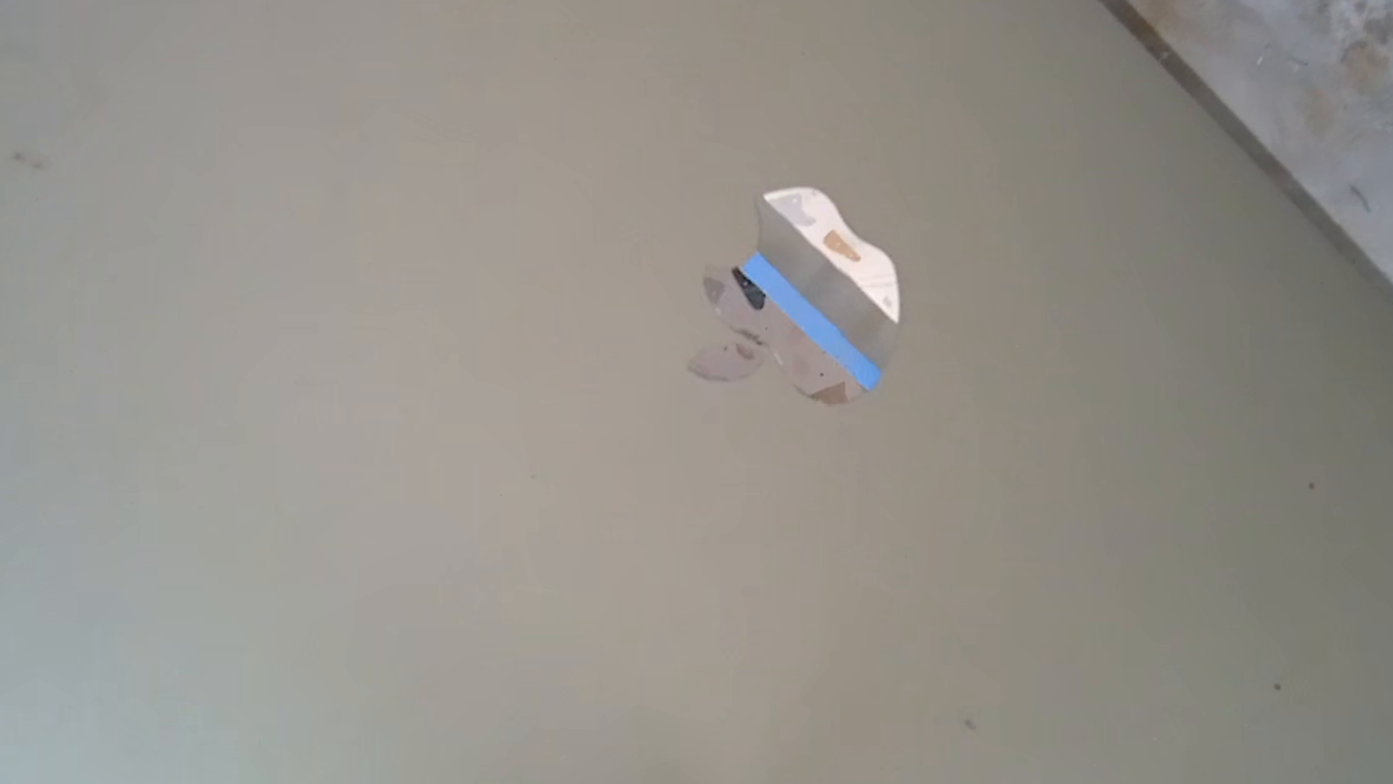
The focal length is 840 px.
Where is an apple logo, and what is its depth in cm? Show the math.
Location: (805, 306)
Endpoints: (786, 375), (823, 192)
Size in pixels = sqrt((823 - 786)**2 + (375 - 192)**2) = 187 px
True size ~ 2.7 cm
Distance = focal length * true size / size in pixels = 840 * 2.7 / 187 = 12.1 cm
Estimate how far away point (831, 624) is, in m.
0.104
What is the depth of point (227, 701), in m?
0.083
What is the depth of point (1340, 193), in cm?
19.5
